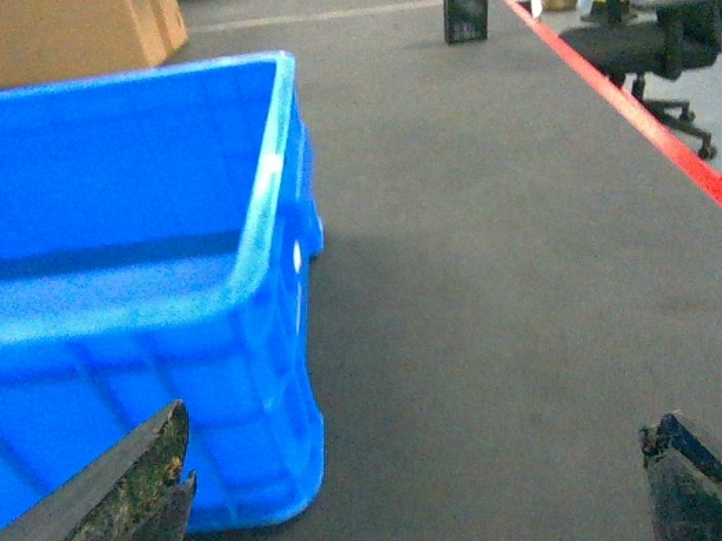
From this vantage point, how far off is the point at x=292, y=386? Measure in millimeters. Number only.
290

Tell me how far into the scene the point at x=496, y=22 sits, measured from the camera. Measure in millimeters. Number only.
1138

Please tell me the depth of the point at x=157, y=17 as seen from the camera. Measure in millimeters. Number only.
1164

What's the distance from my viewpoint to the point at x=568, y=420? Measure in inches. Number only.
13.8

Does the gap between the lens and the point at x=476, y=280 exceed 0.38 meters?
Yes.

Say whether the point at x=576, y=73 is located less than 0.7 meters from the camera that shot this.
No.

